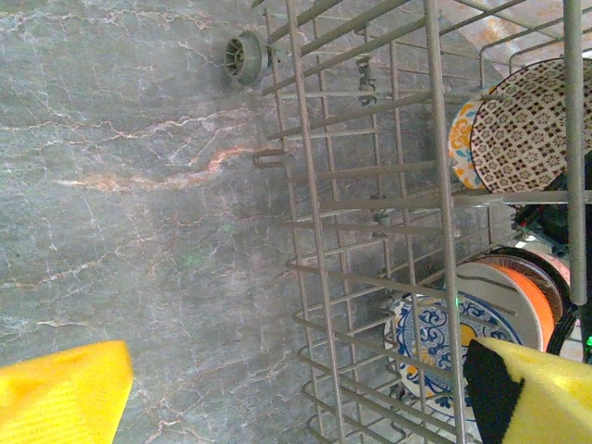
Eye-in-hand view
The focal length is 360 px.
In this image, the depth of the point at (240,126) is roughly 277 mm.
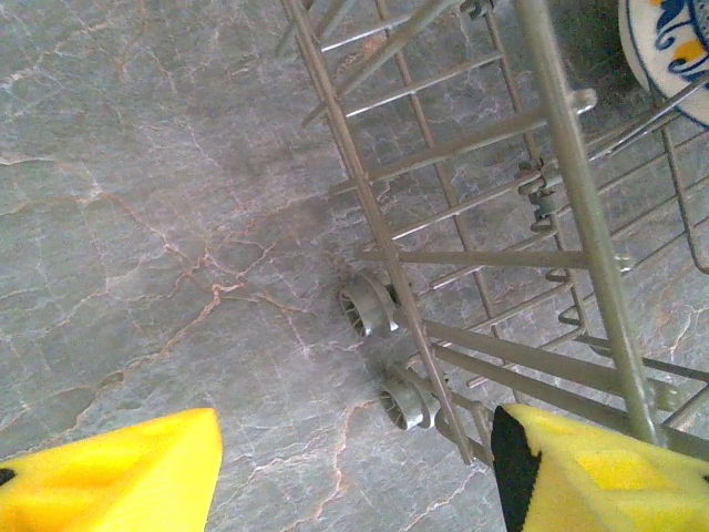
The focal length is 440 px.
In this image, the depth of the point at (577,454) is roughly 69 mm.
